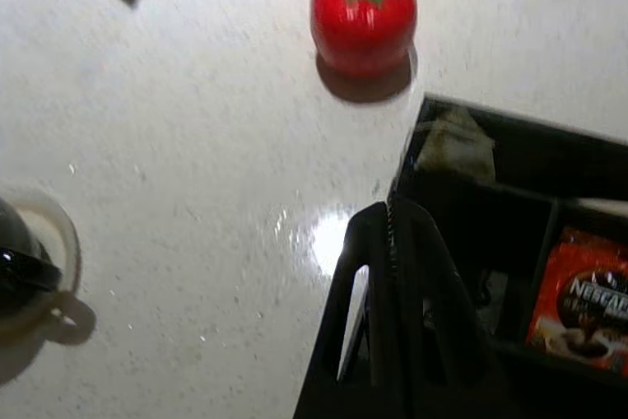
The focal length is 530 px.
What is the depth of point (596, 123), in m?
0.379
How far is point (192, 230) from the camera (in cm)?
34.8
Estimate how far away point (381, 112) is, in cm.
37.6
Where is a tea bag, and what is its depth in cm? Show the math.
Position in the image: (455, 149)
Opposite edges: (426, 135), (492, 150)
Apparent size = √((492 - 426)² + (150 - 135)²) = 68 px
Physical size ≈ 3.6 cm
Distance from the camera = focal length · physical size / apparent size = 530 · 3.6 / 68 = 28.1 cm
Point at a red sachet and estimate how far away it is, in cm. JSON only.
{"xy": [598, 302], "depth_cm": 29.4}
